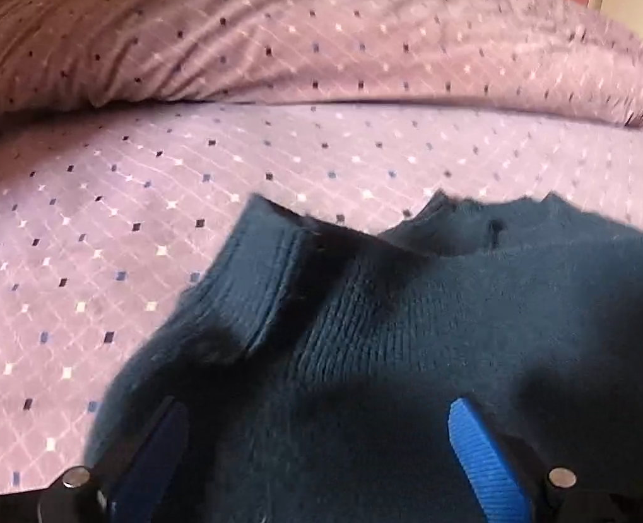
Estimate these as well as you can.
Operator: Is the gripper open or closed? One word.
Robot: Open
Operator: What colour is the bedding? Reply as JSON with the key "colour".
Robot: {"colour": "pink"}
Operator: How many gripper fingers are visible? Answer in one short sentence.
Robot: Two gripper fingers are visible.
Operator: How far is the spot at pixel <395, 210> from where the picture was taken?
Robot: Approximately 0.299 m
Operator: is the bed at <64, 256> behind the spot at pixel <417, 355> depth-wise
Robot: Yes
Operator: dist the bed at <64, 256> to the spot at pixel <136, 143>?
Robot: Approximately 0.158 m
